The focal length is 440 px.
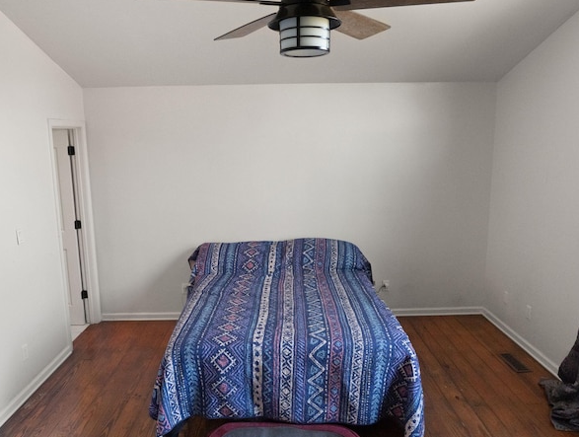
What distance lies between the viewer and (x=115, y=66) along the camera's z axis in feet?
11.2

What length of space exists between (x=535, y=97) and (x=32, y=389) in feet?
13.9

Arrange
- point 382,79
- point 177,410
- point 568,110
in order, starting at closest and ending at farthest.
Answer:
point 177,410
point 568,110
point 382,79

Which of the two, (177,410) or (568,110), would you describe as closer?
(177,410)

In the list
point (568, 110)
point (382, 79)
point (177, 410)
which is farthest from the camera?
point (382, 79)

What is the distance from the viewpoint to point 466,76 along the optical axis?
3.80 m

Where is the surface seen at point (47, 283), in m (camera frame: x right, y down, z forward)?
(-1.79, 0.48, 3.24)

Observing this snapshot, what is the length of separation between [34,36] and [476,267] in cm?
411

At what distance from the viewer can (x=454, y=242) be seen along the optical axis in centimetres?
416

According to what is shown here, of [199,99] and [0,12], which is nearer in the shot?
[0,12]

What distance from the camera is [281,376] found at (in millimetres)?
2435

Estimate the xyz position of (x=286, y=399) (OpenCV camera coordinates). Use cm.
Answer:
(-2, 100, 244)

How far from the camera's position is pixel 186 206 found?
157 inches

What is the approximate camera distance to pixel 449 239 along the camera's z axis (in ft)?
13.6

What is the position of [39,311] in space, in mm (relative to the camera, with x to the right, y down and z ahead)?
(-1794, 666, 3137)

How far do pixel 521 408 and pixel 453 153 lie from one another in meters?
2.15

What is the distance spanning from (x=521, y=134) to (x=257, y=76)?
7.21 ft

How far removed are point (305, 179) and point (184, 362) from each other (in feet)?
6.84

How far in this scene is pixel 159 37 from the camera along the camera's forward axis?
306 centimetres

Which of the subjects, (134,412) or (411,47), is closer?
(134,412)

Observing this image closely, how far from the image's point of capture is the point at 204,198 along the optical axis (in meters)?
3.99

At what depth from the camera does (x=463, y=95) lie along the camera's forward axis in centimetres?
393

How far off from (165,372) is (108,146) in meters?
2.29
